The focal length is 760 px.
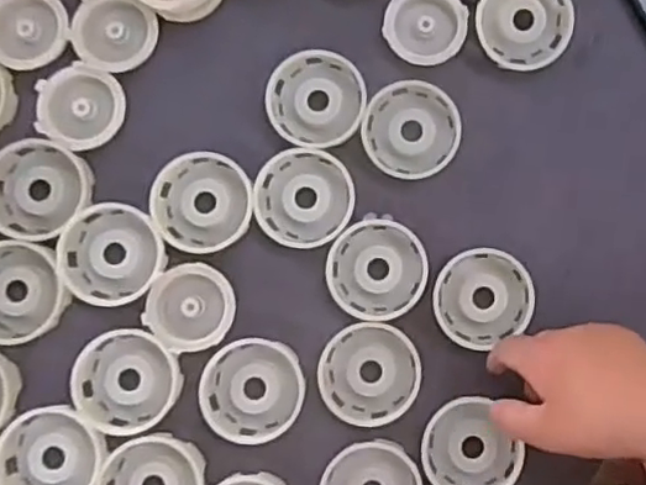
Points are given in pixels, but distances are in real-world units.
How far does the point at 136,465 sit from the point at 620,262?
1.073ft

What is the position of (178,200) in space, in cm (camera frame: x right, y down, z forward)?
(-8.7, -2.9, 51.5)

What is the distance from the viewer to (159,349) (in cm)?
51.5

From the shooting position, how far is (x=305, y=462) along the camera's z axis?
503mm

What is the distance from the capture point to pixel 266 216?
0.505m

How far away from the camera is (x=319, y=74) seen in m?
0.495

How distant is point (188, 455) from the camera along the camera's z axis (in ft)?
1.678

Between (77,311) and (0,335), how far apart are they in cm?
5.0

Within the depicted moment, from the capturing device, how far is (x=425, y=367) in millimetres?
485

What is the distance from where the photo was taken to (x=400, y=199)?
1.598 ft

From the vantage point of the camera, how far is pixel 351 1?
0.491 metres

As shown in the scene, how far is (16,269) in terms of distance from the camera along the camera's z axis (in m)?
0.526

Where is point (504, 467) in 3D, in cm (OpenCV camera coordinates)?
(11.6, 14.0, 48.0)

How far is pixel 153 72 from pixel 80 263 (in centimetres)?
12.8

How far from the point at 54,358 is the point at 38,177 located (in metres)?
0.113

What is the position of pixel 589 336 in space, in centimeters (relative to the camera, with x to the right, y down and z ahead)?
(14.6, 5.1, 40.2)

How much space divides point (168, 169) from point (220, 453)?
7.04 inches
